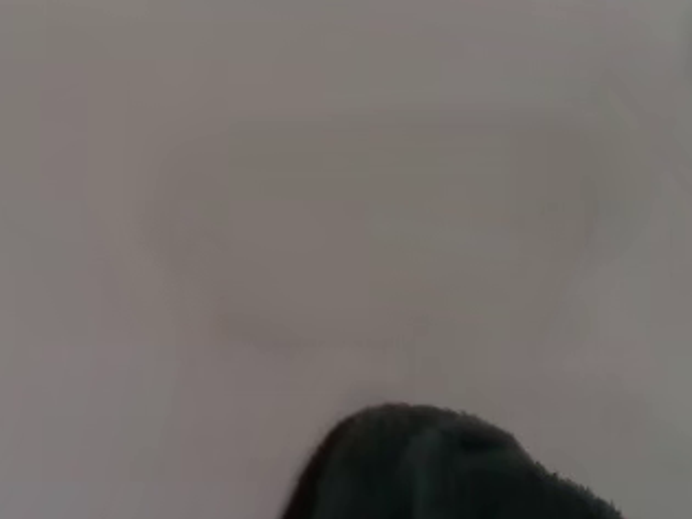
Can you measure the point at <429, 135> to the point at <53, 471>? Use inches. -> 4.4 in.
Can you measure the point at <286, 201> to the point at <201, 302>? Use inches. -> 1.2 in.
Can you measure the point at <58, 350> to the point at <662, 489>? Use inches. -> 4.5 in.
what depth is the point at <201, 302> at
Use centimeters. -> 26.9 cm.
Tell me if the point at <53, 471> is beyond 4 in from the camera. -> Yes.
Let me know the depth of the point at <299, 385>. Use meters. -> 0.260 m.
